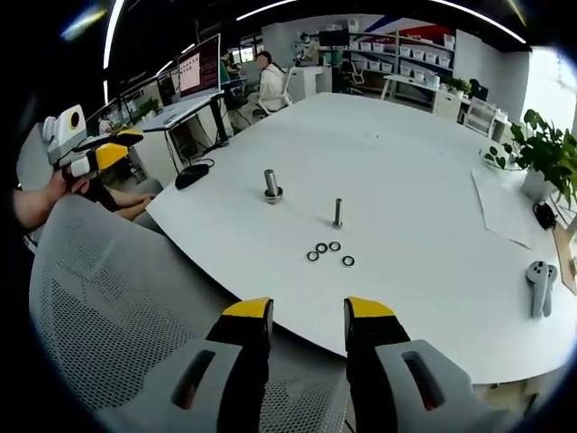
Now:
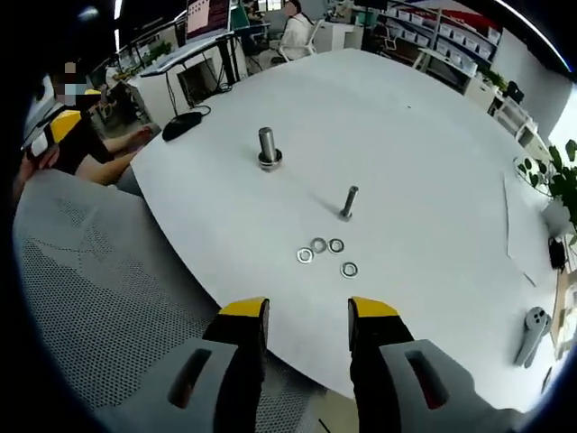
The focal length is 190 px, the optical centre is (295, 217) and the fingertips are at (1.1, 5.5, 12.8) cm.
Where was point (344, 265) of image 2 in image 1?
[343, 258]
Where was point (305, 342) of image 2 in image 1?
[321, 318]
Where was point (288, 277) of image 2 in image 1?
[301, 274]
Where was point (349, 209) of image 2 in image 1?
[339, 218]
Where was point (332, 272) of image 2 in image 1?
[334, 265]
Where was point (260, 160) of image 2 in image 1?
[265, 195]
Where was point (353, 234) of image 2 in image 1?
[346, 236]
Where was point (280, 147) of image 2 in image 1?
[280, 185]
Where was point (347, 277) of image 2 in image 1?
[347, 266]
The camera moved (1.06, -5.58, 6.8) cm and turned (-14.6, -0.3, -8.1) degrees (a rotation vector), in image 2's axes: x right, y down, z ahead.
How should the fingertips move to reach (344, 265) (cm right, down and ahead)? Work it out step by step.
In image 1: (343, 258)
Lens distortion: small
Without the rotation = (343, 258) rotated by (14.6, 0.3, 8.1) degrees = (340, 215)
Parallax in y = 215 - 265 = -50 px
Pixels from centre = 215 - 217 = -2 px
Depth = (focal length * move down - pixels from centre * move ahead) / parallax = (190 * (-5.58) - (-2) * 6.8) / (-50) = (-1060.2 - (-13.6)) / (-50) = -1046.6 / (-50) = 20.9 cm
Right of the camera ≈ 5.6 cm
Down from the camera ≈ 5.6 cm
From the fingertips = (right, down, depth) - fingertips = (5.6, 5.6, 20.9) - (1.1, 5.5, 12.8) = (4.5, 0.1, 8.1) cm
Would the fingertips close on that exact spot? no
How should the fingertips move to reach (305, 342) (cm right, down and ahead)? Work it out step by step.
In image 1: (321, 318)
Lens distortion: too large to triangulate
Depth ≈ 17.7 cm
Right of the camera ≈ 1.0 cm
Down from the camera ≈ 13.8 cm
From the fingertips = (right, down, depth) - fingertips = (1.0, 13.8, 17.7) - (1.1, 5.5, 12.8) = (-0.1, 8.3, 4.9) cm
Would the fingertips close on that exact spot? no
